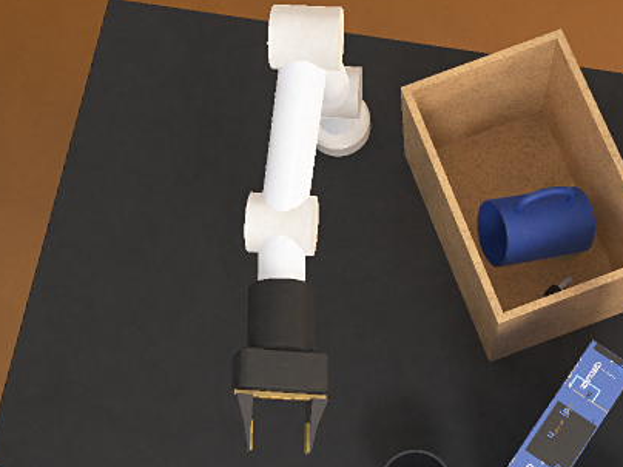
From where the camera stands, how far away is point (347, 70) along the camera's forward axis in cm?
152.1

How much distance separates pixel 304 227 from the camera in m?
1.288

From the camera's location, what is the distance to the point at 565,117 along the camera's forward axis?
1.521 metres

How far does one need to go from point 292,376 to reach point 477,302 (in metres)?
0.302

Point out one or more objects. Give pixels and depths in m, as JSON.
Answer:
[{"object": "mug", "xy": [535, 225], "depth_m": 1.416}, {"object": "box", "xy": [559, 436], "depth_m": 1.213}]

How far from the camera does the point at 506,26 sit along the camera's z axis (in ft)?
8.590

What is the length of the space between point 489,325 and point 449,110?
0.281m

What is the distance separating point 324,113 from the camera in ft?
5.016

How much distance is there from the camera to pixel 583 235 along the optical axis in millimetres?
1438

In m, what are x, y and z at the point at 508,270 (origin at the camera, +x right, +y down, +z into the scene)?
(0.252, 0.047, 1.573)

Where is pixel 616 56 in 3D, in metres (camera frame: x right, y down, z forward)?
(0.640, -0.373, 2.575)

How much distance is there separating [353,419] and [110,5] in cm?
67.9

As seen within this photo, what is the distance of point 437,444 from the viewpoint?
1.520m

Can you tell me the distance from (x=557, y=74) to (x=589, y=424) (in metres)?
0.468

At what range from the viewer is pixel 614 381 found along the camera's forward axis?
1.224 m
